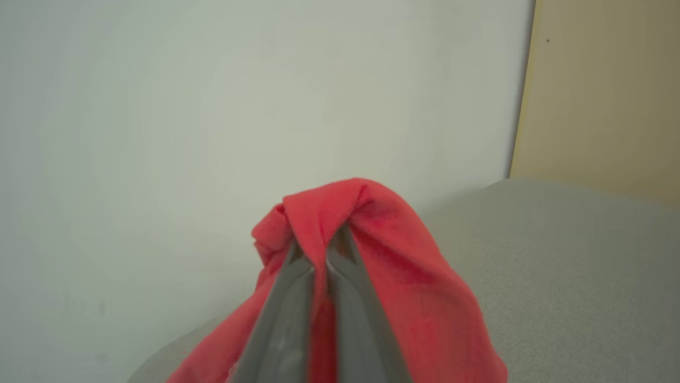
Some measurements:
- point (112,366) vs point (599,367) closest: point (599,367)
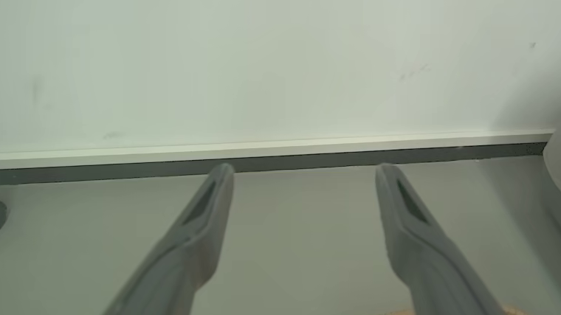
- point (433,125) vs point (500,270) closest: point (500,270)
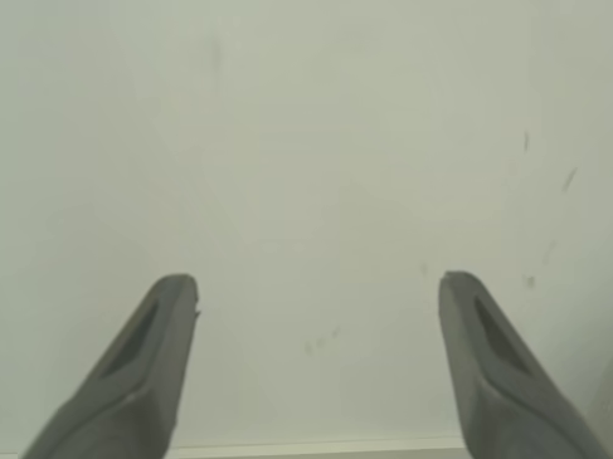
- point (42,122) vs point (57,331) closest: point (42,122)
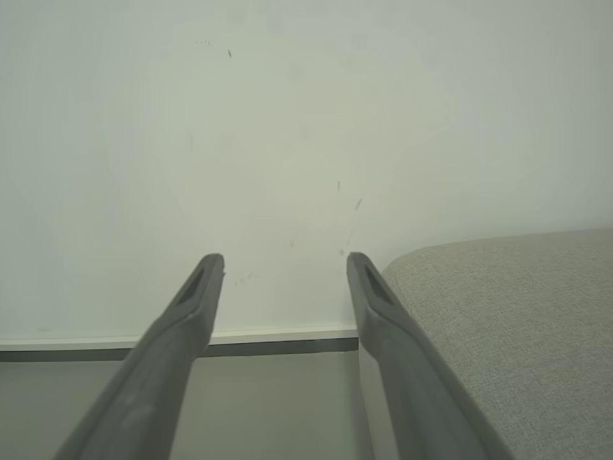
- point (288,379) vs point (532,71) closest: point (532,71)
